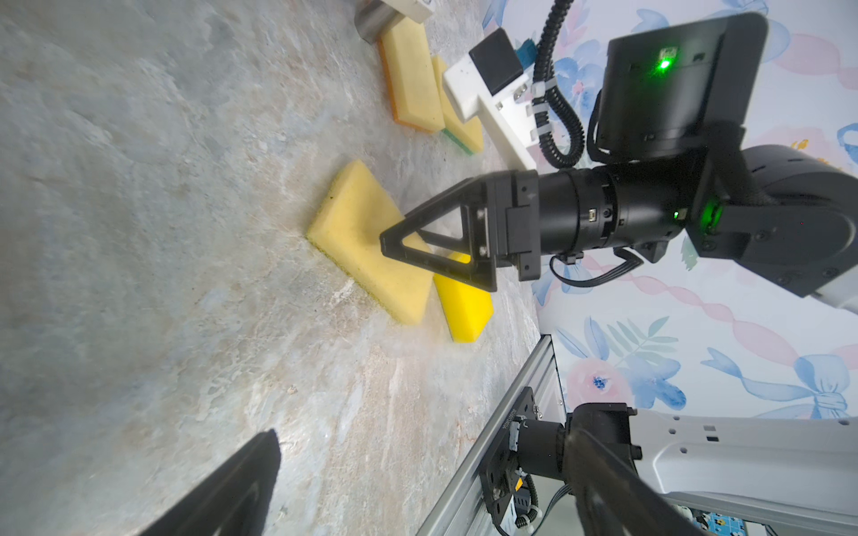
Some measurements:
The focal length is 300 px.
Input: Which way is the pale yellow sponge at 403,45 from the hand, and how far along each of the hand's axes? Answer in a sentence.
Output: I can touch the pale yellow sponge at 403,45 with my fingertips by moving 1.3cm to the left, 14.5cm up and 29.8cm forward.
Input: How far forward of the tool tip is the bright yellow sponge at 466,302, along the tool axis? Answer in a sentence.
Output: The forward distance from the fingertips along the gripper's axis to the bright yellow sponge at 466,302 is 21.1cm.
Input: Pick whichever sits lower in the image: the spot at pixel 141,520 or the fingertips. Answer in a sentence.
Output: The spot at pixel 141,520 is lower in the image.
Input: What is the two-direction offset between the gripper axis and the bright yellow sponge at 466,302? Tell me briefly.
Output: Shift 5.0cm to the right and 7.9cm down.
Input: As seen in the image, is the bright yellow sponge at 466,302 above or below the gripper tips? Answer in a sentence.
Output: In the image, the bright yellow sponge at 466,302 is above the gripper tips.
